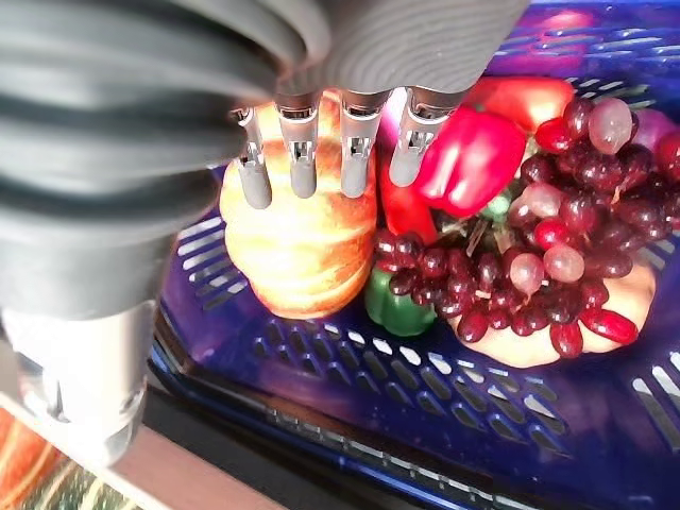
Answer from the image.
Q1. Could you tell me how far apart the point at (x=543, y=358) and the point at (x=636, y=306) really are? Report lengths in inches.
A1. about 3.2 inches

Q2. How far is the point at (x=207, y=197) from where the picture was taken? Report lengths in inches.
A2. about 2.6 inches

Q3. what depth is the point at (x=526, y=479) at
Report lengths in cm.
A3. about 25.2 centimetres

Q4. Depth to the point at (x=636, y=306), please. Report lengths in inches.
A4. about 10.6 inches

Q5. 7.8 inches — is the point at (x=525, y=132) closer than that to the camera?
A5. no

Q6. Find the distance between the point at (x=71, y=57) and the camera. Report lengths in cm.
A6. about 4.1 centimetres

